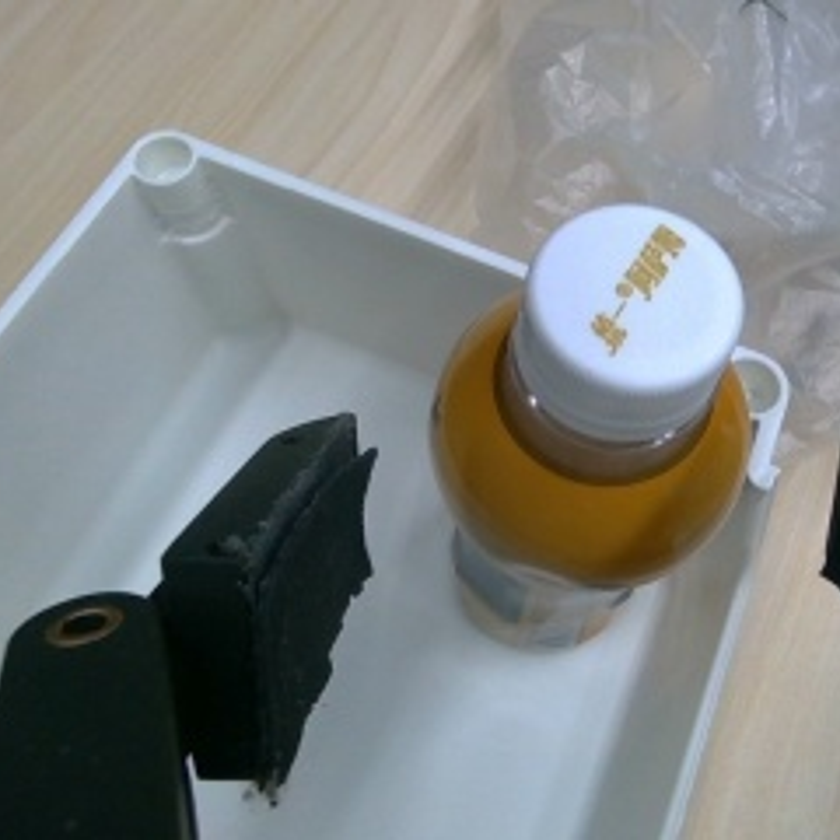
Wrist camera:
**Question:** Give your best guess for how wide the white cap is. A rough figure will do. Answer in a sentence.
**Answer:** I'd estimate 3cm.

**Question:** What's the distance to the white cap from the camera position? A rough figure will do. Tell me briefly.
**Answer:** Roughly 10cm from the viewpoint.

